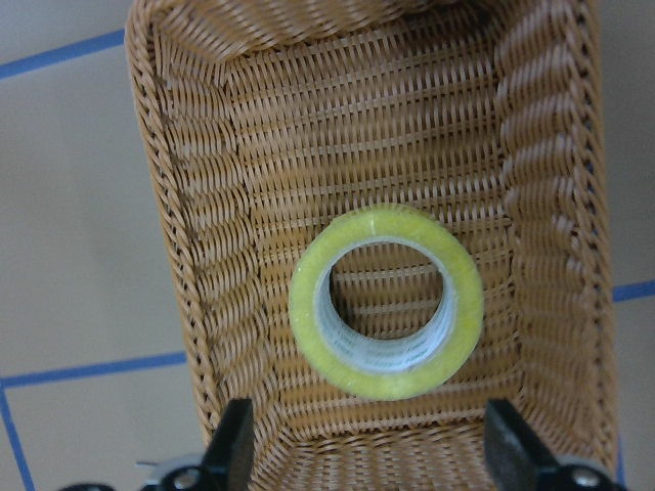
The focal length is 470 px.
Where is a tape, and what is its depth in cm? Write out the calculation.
Position in the image: (405, 367)
Endpoints: (317, 236), (453, 372)
Size in the image = √((453 - 317)² + (372 - 236)²) = 192 px
Actual size ≈ 11.3 cm
Depth = focal length × actual size / size in the image = 470 × 11.3 / 192 = 27.7 cm
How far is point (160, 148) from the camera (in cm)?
27.2
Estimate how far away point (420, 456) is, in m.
0.32
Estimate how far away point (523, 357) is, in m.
0.32
